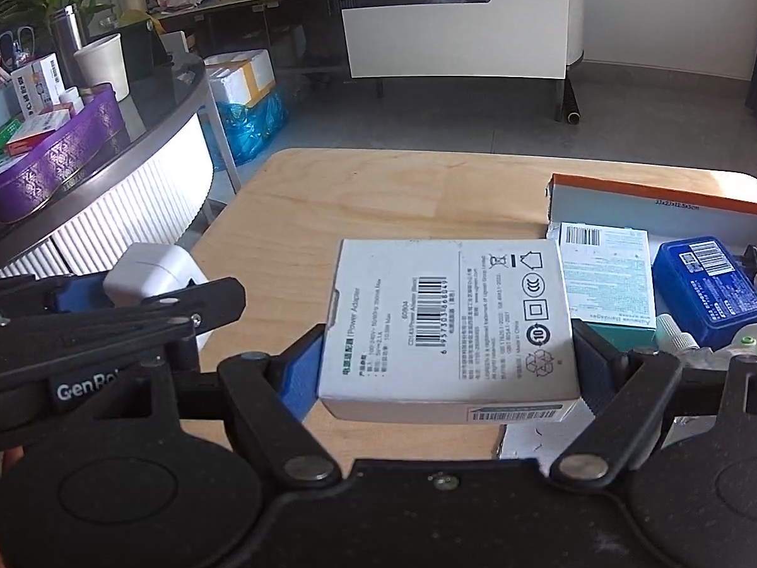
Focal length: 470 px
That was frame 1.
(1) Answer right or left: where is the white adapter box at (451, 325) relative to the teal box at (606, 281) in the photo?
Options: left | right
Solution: left
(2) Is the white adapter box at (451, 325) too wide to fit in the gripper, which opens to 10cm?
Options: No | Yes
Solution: No
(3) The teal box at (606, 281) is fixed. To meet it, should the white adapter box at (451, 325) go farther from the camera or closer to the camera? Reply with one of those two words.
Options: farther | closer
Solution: farther
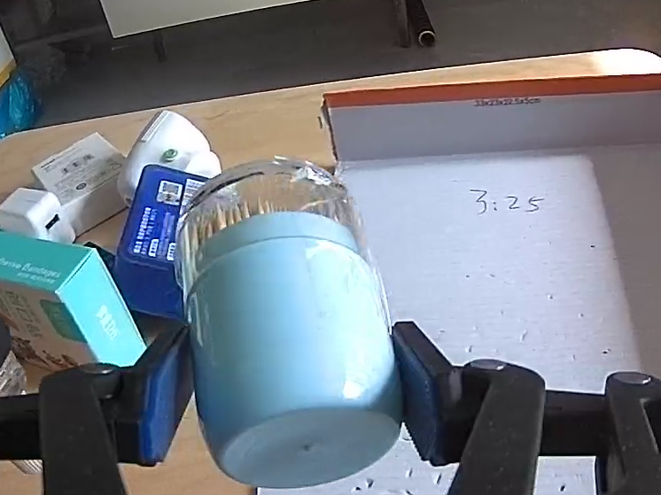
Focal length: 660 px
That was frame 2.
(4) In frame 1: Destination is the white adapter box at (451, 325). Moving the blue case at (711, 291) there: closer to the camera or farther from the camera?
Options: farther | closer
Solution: closer
